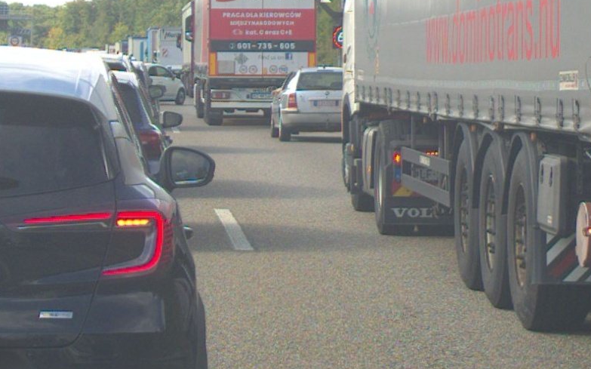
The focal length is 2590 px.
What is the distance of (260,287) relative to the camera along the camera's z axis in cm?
1727

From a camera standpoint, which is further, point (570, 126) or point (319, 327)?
point (319, 327)

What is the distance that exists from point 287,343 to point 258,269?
4.78 metres

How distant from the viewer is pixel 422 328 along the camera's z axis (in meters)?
14.9

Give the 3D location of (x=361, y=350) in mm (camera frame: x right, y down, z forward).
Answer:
(345, 853, 13469)

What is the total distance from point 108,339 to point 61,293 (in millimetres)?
188

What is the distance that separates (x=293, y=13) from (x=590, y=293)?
46.0m

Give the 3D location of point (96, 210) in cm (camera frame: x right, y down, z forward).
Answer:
(-56, 7, 729)

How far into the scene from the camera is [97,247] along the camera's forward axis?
7275 millimetres

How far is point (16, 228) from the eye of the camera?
23.6ft

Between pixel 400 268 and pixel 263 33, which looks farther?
pixel 263 33

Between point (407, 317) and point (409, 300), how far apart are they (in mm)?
1149

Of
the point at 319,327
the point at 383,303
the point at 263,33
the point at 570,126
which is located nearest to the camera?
the point at 570,126

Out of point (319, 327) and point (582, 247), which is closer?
point (582, 247)

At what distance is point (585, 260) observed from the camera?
1376cm

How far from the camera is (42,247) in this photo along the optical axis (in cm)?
716

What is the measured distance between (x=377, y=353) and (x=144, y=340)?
252 inches

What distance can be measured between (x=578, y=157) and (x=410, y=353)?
250cm

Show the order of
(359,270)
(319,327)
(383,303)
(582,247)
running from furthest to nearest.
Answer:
1. (359,270)
2. (383,303)
3. (319,327)
4. (582,247)

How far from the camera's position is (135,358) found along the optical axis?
7182 millimetres

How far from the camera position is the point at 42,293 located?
717 cm

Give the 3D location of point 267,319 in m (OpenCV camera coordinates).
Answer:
(-0.17, 0.78, 15.18)

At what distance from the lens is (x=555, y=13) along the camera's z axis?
13.7 meters
